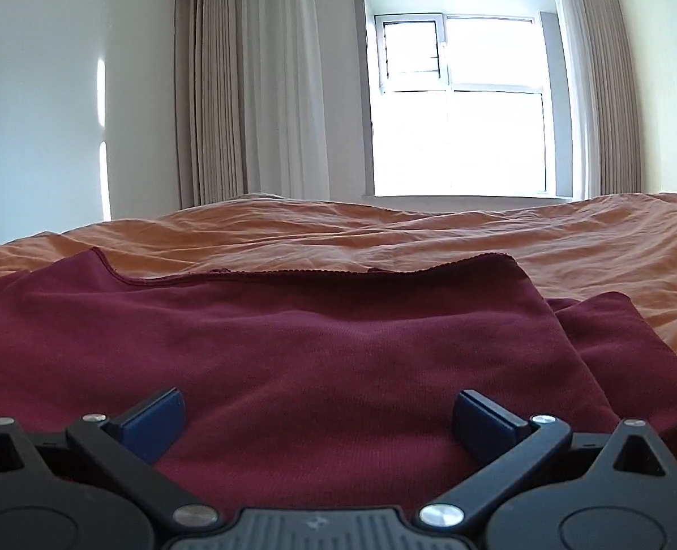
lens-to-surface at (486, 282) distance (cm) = 28
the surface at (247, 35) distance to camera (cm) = 265
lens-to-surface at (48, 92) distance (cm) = 165
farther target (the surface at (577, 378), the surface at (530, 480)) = surface at (577, 378)
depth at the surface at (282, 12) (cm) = 256
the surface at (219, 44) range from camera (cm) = 268
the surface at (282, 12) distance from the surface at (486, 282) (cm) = 299
